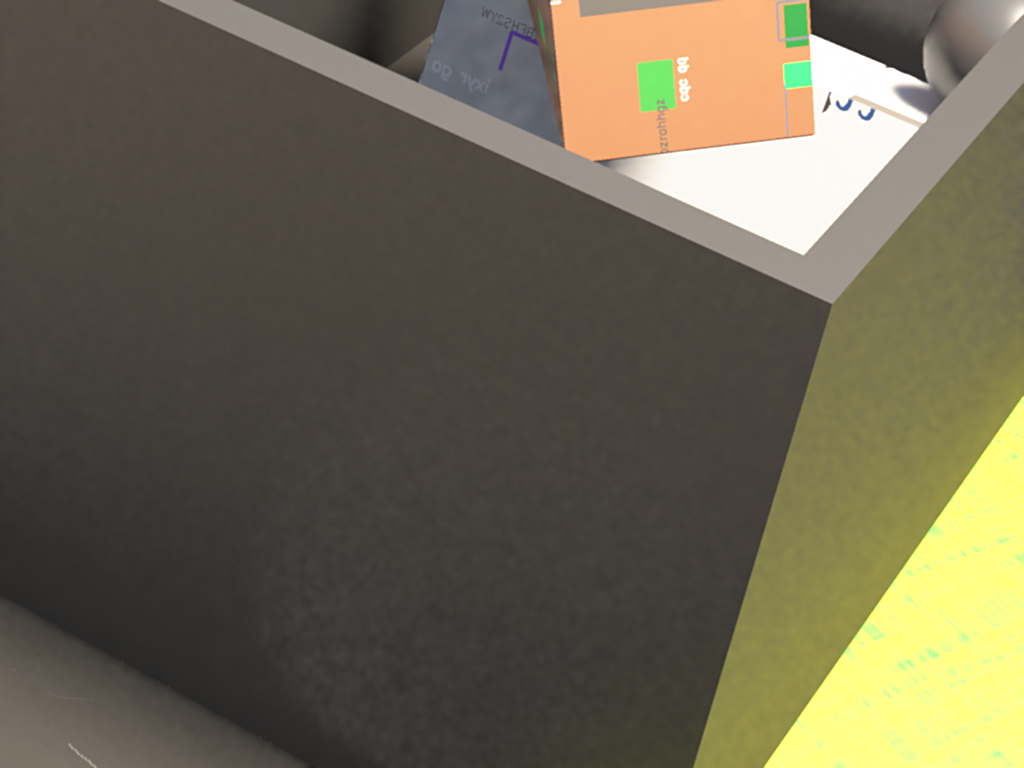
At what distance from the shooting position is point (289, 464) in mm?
663

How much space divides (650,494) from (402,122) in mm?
107

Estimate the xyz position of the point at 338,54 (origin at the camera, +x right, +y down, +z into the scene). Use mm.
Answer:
(-41, -78, 601)

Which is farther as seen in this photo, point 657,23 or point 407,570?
point 657,23

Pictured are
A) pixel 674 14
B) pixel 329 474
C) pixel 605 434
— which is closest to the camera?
pixel 605 434

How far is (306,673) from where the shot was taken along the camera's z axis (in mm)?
701

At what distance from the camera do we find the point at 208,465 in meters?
0.679

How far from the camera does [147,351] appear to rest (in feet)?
2.195

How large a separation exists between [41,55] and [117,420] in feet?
0.352

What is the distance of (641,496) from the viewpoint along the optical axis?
0.608 metres

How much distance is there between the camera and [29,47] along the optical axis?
0.636m

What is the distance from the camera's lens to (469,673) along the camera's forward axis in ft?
2.192

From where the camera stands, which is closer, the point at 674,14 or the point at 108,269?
the point at 108,269

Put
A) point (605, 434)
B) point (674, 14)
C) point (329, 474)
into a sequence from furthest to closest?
point (674, 14), point (329, 474), point (605, 434)

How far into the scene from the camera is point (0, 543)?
0.740m

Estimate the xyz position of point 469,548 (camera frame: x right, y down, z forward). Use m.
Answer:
(-0.011, 0.042, 0.645)

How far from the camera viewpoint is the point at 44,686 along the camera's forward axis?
0.728 m

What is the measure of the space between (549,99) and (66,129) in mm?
308

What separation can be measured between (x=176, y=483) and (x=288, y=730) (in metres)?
0.081

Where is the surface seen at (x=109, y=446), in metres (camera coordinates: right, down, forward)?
(-0.111, 0.017, 0.695)

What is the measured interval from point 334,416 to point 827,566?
0.147 meters

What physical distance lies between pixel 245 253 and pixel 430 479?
7.4 centimetres
